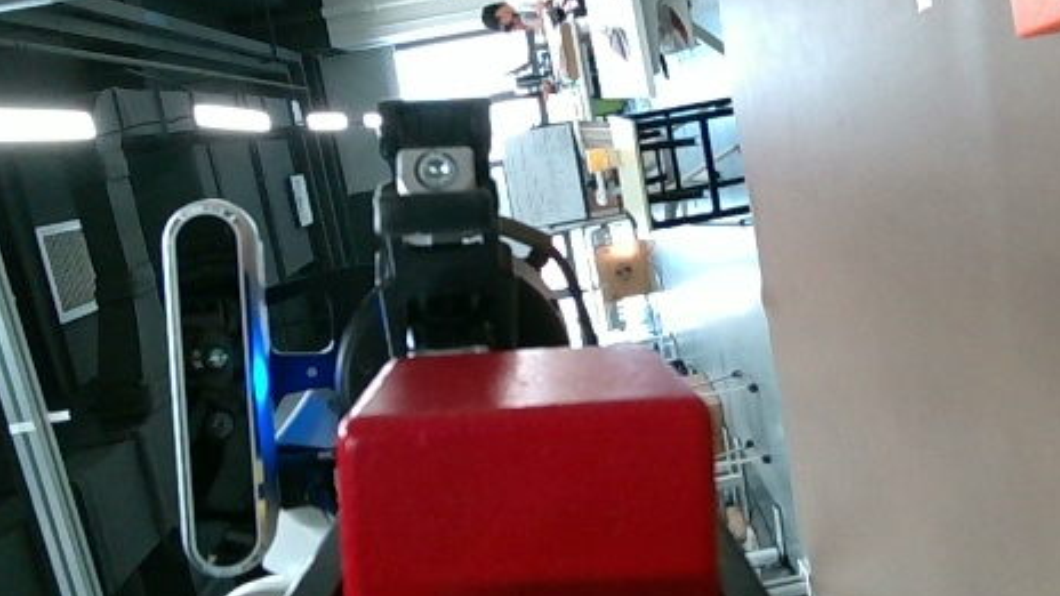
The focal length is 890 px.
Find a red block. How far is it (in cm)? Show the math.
Pixel: (531, 489)
Opposite edges: (343, 569), (717, 552)
Apparent span = √((717 - 343)² + (569 - 552)²) = 374 px
True span ≈ 5.1 cm
Distance from the camera = focal length · true span / apparent span = 890 · 5.1 / 374 = 12.1 cm
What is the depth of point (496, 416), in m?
0.122
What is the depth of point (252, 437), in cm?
31.7
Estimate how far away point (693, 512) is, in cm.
12.2
